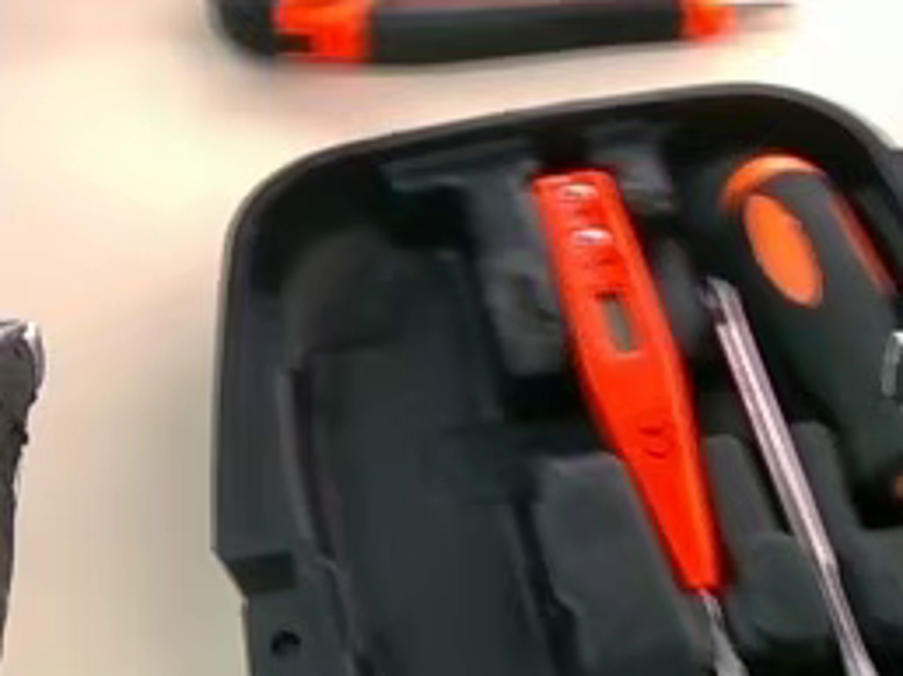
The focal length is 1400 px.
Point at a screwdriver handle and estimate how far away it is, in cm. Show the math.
Position in the image: (806, 274)
Edge pixels: (769, 353), (894, 289)
Size in the image = sqrt((894 - 769)^2 + (353 - 289)^2) = 140 px
Real size: about 2.7 cm
Distance = focal length * real size / size in the image = 1400 * 2.7 / 140 = 27.0 cm
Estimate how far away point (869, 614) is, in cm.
22.0
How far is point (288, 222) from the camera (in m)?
0.292
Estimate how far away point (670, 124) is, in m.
0.304
